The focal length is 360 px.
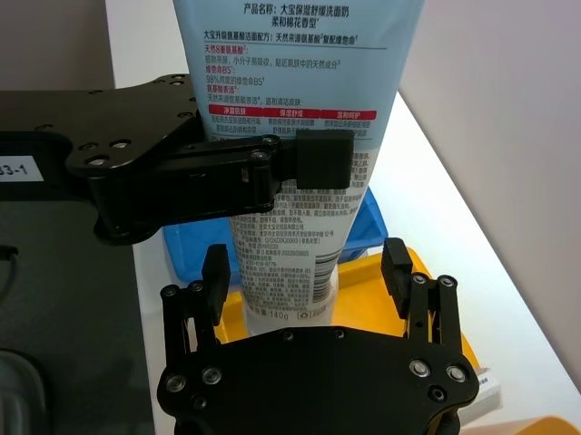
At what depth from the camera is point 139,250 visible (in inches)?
16.66

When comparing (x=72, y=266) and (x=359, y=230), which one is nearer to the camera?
(x=359, y=230)

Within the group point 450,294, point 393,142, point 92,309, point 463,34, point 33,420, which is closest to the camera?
point 450,294

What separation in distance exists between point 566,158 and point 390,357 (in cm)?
42.4

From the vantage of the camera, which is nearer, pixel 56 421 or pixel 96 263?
pixel 56 421

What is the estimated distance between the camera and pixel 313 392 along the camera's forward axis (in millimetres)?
103

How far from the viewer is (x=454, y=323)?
0.139 metres

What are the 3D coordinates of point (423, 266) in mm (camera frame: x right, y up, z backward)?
(156, -57, -411)

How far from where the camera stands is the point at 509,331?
0.445m

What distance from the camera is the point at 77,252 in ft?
3.548

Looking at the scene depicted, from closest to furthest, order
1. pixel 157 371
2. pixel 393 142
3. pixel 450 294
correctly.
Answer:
pixel 450 294 < pixel 157 371 < pixel 393 142

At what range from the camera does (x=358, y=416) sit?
97 millimetres

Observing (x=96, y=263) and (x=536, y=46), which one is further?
(x=96, y=263)

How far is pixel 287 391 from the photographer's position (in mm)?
104

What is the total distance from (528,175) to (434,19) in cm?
29.3

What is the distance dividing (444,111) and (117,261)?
972 millimetres

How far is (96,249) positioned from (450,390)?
3.860 ft

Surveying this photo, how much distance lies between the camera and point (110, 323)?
0.998 metres

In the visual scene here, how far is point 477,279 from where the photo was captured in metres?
0.484

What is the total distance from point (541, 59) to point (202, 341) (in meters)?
0.488

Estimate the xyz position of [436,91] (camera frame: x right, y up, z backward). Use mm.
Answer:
(246, 210, -589)

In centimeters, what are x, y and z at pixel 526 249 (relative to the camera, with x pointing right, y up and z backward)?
(32.1, -4.3, -47.6)

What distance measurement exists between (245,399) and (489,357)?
426 millimetres
